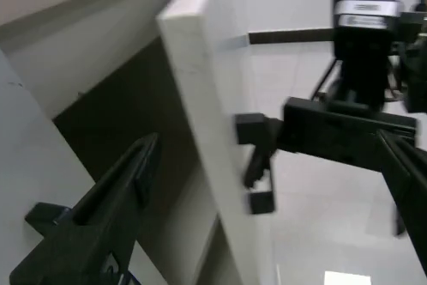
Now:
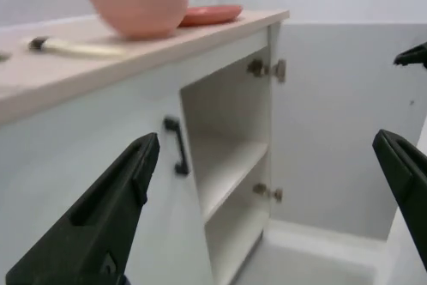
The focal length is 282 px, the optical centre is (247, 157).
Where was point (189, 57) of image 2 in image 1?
[49, 32]
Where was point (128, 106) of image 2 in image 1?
out of view
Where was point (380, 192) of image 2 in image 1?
hidden
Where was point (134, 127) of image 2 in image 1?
out of view
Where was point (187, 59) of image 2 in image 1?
[43, 40]
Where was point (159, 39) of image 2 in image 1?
out of view
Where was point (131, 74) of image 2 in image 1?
out of view
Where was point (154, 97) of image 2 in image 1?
out of view
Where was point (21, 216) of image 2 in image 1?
out of view
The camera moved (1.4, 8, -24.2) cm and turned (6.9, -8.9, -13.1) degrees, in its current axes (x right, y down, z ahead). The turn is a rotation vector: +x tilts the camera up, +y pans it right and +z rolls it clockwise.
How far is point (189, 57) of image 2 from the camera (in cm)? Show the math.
Match in image 1: (49, 32)
Lens distortion: small
Without the rotation = (49, 32) rotated by (-6.9, 8.9, 13.1) degrees = (140, 47)
Parallax in x = 140 - 189 = -49 px
Pixels from centre = 140 - 247 = -107 px
Depth = (focal length · move right - pixels from centre · move ahead) / parallax = (282 · 1.4 - (-107) · (-24.2)) / (-49) = (394.8 - 2589.4) / (-49) = -2194.6 / (-49) = 44.8 cm
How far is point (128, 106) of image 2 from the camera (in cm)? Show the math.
Match in image 1: out of view, so can't triangulate
Depth ≈ 35.9 cm
